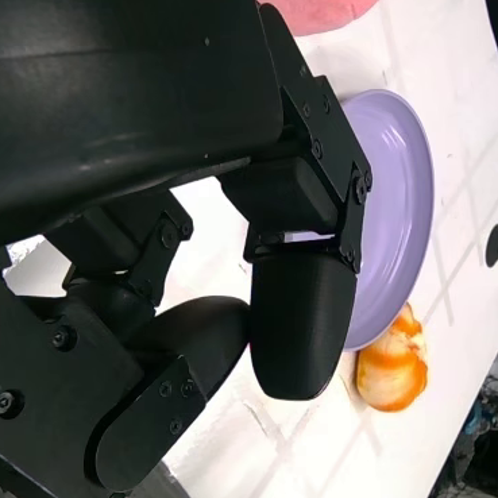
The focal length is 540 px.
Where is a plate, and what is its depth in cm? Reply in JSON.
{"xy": [393, 203], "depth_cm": 46.7}
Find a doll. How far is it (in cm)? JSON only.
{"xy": [393, 370], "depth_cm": 47.6}
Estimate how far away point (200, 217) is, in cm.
31.2
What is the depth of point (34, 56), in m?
0.056
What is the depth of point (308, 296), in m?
0.126
